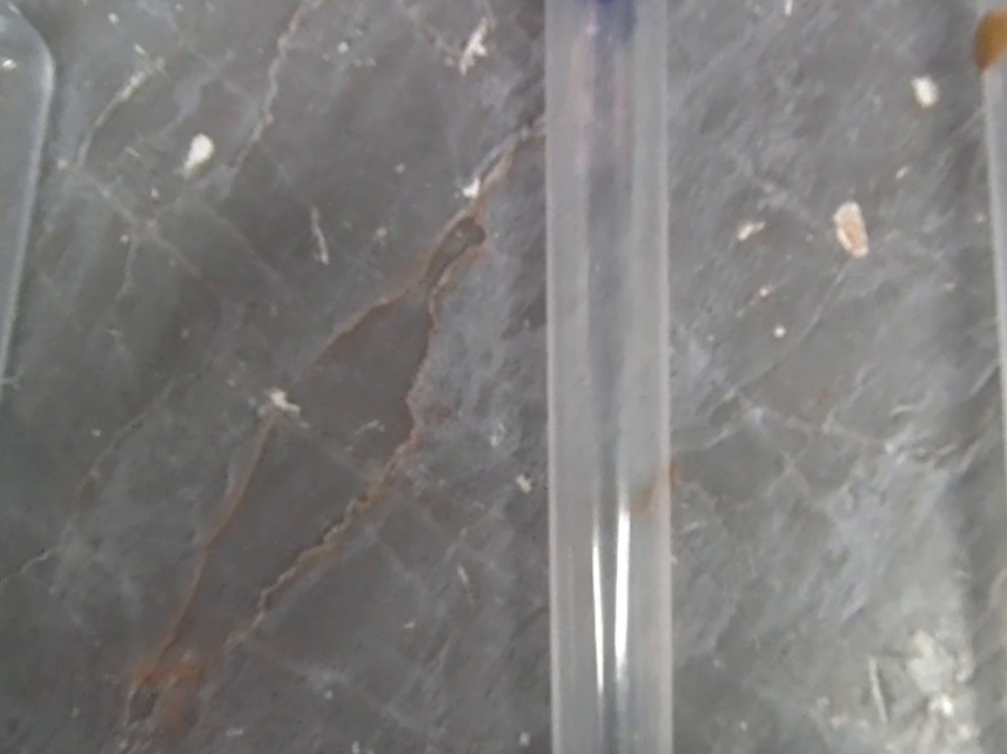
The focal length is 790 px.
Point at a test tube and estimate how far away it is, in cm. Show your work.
Location: (606, 363)
Edge pixels: (548, 459), (669, 458)
Size in the image = √((669 - 548)² + (459 - 458)²) = 121 px
Real size ≈ 1.5 cm
Distance from the camera = focal length · real size / size in the image = 790 · 1.5 / 121 = 9.8 cm
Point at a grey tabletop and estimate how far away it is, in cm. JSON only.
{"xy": [302, 483], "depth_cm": 10.4}
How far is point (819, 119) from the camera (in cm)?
10.1
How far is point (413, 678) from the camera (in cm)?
10.2
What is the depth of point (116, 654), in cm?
10.5
